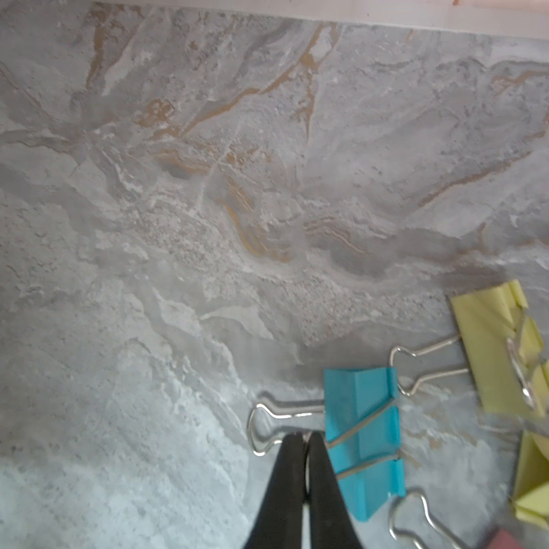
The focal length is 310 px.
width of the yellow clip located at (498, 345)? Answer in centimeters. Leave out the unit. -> 3.3
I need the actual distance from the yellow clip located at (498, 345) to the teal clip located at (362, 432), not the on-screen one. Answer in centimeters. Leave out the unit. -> 7.0
